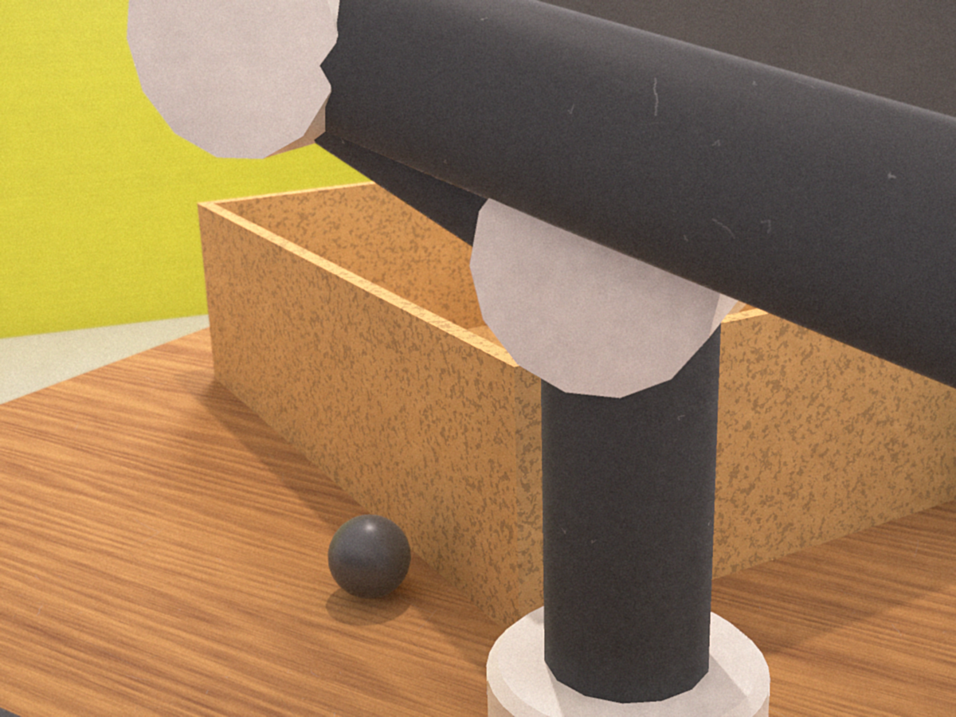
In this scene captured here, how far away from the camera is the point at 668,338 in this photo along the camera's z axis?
0.346 meters

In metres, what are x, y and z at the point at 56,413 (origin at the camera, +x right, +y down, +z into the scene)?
(-0.267, 0.035, 0.781)

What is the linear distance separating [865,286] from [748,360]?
26.1 cm

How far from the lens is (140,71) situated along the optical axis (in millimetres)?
388

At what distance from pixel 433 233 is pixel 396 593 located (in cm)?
38.8

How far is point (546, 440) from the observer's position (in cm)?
39.8

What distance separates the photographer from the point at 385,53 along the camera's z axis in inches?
13.68

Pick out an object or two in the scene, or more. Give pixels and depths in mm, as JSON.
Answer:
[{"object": "ball", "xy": [369, 556], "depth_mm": 525}]

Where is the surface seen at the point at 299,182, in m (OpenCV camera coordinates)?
(-0.523, -0.516, 3.606)

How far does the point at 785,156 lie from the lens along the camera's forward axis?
279 millimetres

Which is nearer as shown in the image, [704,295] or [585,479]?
[704,295]

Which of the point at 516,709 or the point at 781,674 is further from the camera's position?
the point at 781,674

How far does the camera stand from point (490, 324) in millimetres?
367

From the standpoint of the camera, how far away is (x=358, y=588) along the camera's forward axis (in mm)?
529

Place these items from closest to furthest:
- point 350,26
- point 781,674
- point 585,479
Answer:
point 350,26, point 585,479, point 781,674

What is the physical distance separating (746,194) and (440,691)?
0.265 meters

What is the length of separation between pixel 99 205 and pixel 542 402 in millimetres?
3256

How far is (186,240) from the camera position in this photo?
3.547m
